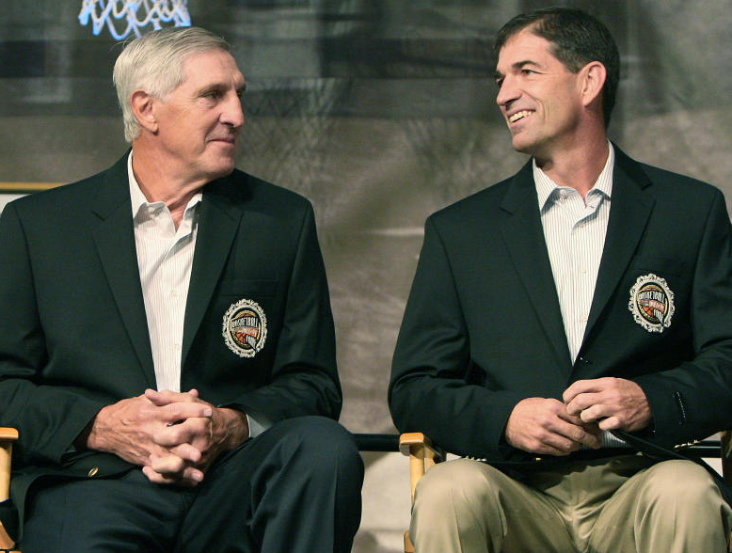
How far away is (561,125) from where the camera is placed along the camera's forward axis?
6.60 m

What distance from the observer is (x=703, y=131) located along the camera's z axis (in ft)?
27.3

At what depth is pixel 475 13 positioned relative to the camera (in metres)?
8.54

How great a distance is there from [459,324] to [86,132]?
8.54 feet

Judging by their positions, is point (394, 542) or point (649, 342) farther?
point (394, 542)

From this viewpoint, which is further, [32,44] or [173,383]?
[32,44]

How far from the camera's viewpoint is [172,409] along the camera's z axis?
5593mm

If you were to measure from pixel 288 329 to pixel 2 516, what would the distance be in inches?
42.6

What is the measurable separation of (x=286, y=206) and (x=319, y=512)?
148 cm

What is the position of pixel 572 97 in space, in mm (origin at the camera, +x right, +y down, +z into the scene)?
(512, -444, 6661)

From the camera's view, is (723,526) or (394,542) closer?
(723,526)

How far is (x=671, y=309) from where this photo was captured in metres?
6.19

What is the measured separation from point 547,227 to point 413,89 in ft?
6.89

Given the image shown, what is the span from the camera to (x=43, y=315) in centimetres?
615

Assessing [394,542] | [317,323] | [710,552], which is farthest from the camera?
[394,542]

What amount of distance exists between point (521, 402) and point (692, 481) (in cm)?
58

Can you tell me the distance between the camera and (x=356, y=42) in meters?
8.56

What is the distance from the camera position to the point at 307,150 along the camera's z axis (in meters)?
8.55

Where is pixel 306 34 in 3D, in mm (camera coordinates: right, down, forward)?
(-191, -774, 8587)

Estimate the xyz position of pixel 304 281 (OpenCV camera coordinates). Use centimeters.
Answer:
(-15, 1, 642)

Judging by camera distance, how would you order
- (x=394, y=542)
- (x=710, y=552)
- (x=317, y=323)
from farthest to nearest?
(x=394, y=542) > (x=317, y=323) > (x=710, y=552)

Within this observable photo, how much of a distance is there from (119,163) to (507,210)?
3.18 feet

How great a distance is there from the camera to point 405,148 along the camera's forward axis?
849 cm
